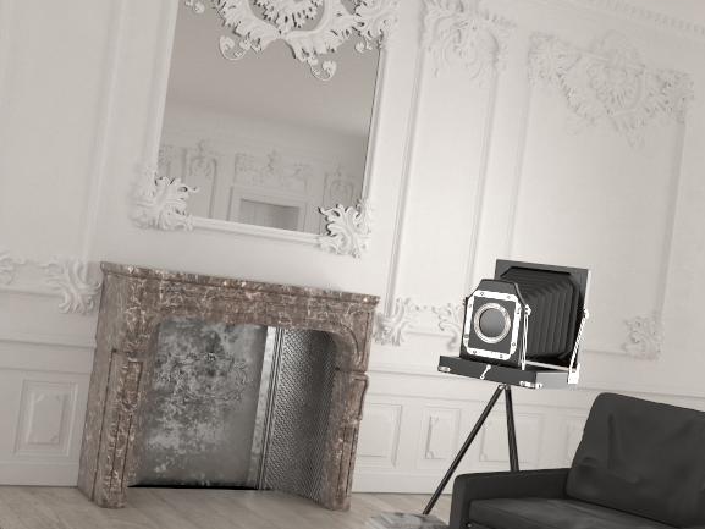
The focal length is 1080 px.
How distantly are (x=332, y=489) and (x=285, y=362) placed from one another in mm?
815

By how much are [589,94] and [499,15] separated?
0.92m

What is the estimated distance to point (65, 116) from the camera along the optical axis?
18.7ft

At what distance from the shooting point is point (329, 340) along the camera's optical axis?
20.9 ft

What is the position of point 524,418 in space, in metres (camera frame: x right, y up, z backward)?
(1.16, -1.04, -7.40)

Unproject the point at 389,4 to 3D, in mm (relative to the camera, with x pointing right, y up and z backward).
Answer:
(223, 1597, -6615)

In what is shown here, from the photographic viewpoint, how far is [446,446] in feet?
23.2

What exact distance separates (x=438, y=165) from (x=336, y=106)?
0.82 metres

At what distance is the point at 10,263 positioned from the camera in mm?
5613

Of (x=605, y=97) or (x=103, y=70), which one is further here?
(x=605, y=97)

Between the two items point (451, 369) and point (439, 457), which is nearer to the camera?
point (451, 369)

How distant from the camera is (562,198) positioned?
7459 mm

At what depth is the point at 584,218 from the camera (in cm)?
757

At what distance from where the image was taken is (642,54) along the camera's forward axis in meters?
7.75

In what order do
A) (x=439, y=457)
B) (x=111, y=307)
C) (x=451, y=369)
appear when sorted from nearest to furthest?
1. (x=451, y=369)
2. (x=111, y=307)
3. (x=439, y=457)

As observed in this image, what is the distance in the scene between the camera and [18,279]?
222 inches

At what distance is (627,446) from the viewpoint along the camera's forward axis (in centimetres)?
480

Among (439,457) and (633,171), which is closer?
(439,457)

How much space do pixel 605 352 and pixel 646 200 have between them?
114 cm

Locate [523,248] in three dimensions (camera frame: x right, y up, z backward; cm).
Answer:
(115, 11, -732)

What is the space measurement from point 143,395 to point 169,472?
19.8 inches

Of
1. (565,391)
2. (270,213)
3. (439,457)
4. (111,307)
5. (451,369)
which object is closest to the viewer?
(451,369)

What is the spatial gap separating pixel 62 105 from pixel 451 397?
3.09 metres
